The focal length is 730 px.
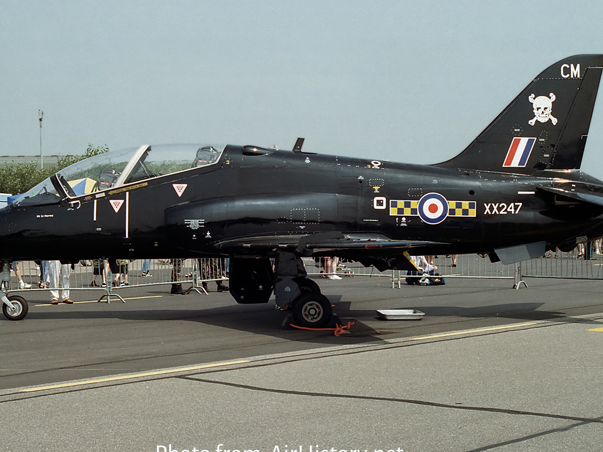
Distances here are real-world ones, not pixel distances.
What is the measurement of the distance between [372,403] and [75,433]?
244 cm

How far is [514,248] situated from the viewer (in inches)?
480

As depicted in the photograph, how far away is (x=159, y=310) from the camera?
45.0 ft

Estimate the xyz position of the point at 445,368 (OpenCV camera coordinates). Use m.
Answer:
(1.52, 1.51, 7.74)

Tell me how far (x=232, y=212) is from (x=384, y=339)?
3079 mm

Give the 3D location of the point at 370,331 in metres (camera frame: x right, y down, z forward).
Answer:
(1.01, 1.54, 10.69)

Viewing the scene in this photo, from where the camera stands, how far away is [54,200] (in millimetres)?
11351

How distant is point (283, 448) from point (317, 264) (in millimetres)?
19557

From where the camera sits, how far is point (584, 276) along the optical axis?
2179 cm

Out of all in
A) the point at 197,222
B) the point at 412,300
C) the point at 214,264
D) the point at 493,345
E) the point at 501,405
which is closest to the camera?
the point at 501,405

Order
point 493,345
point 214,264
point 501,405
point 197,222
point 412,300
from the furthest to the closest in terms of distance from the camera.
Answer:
point 214,264 → point 412,300 → point 197,222 → point 493,345 → point 501,405

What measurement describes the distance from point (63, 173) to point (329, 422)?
7659 millimetres

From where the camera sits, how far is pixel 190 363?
320 inches

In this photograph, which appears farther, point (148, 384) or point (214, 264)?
point (214, 264)

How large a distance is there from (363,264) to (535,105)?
4097mm

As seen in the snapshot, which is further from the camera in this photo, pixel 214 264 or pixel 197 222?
pixel 214 264

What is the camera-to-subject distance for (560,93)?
1270 centimetres

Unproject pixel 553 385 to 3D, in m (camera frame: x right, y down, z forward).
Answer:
(2.35, 1.49, 6.86)

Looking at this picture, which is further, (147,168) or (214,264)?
(214,264)

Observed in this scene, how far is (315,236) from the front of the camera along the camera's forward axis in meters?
10.6

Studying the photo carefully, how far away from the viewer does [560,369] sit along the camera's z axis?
25.1ft

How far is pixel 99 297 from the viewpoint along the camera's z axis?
665 inches

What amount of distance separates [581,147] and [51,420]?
10274 millimetres
